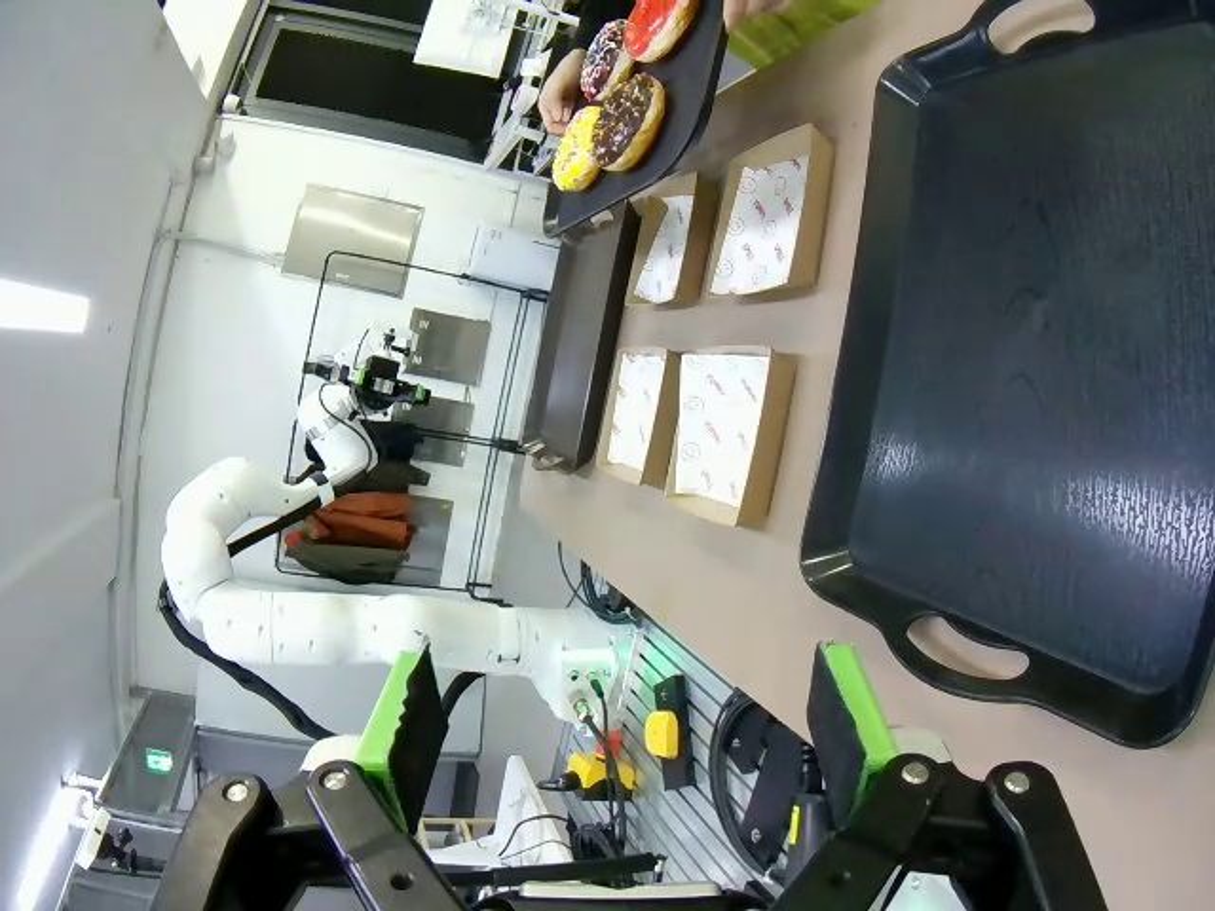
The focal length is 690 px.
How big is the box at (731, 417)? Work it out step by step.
Actual size ≈ 15.3 cm
Edges: (717, 523), (741, 346)
Apparent size = √((741 - 717)² + (523 - 346)²) = 179 px
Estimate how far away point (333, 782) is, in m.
0.087
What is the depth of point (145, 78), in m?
2.166
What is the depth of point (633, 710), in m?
0.976
